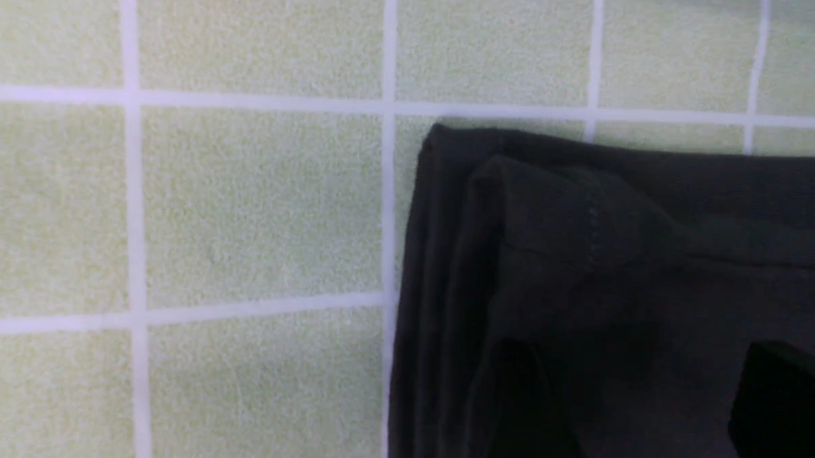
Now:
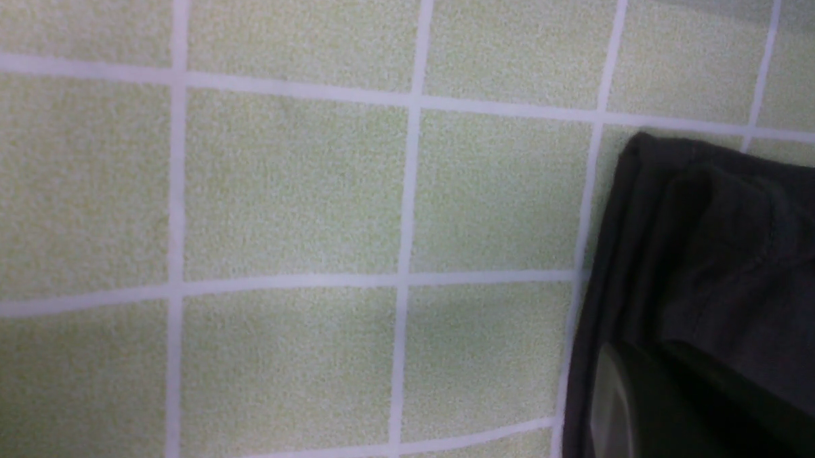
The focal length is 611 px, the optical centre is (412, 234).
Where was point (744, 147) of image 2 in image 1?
[588, 133]
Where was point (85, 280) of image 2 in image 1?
out of view
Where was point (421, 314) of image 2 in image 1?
[174, 359]
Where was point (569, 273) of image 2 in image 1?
[377, 295]
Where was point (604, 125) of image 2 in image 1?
[397, 117]
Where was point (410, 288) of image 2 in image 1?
[151, 328]
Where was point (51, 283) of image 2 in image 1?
out of view
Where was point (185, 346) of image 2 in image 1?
out of view
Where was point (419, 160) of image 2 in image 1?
[145, 169]
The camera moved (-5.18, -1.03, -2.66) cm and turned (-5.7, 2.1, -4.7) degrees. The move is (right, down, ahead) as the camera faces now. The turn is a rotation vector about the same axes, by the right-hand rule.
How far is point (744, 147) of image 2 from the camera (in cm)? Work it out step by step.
Match in image 1: (588, 133)
Lens distortion: small
Without the rotation = (588, 133) rotated by (5.7, -2.1, 4.7) degrees = (578, 85)
Shift in x = 578 - 744 = -166 px
Pixels from centre = 578 - 412 = 166 px
Depth = (focal length * move right - pixels from centre * move ahead) / shift = (611 * (-5.18) - 166 * (-2.66)) / (-166) = (-3164.98 - (-441.56)) / (-166) = -2723.42 / (-166) = 16.4 cm
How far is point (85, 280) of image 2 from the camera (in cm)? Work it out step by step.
Match in image 1: out of view, so can't triangulate
Estimated depth ~ 11.3 cm
